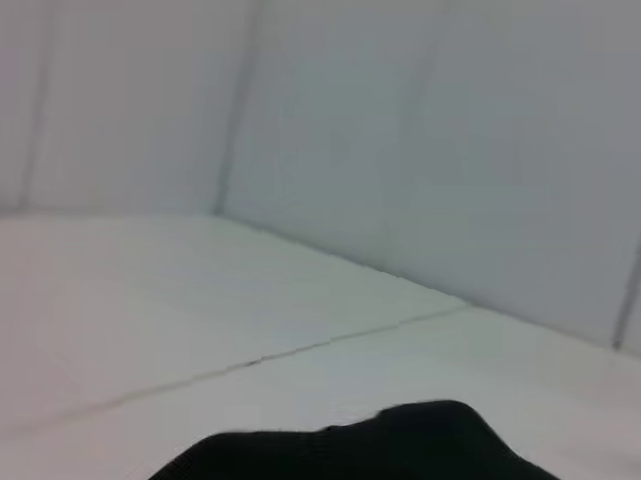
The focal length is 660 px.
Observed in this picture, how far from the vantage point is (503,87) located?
0.917 metres

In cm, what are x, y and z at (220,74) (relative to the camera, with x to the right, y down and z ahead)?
(-17.6, -29.2, 116.5)

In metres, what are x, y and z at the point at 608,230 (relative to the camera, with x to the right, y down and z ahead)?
(0.365, -0.012, 0.839)

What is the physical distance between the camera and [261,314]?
72.3 cm

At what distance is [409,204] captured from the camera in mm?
1010

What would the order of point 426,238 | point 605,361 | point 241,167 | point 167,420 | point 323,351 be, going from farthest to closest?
point 241,167
point 426,238
point 605,361
point 323,351
point 167,420

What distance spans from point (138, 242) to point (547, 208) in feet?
1.860

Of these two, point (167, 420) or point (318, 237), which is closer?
point (167, 420)

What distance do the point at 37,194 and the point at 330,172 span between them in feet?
1.488

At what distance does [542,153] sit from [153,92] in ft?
2.022

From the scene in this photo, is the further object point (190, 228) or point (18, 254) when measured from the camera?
point (190, 228)

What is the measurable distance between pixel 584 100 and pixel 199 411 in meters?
0.644

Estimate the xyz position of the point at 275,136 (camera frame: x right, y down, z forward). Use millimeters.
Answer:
(-79, -183, 1161)

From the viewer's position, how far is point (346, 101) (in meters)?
1.070

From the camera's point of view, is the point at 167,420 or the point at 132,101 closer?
the point at 167,420

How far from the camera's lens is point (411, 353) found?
27.26 inches

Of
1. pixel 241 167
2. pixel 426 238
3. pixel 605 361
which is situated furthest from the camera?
pixel 241 167

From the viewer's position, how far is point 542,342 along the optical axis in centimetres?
81.7

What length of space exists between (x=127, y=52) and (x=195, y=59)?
127 millimetres

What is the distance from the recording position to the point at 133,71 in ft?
3.437

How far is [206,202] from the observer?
4.009ft

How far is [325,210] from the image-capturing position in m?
1.105

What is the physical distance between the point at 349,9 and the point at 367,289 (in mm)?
468
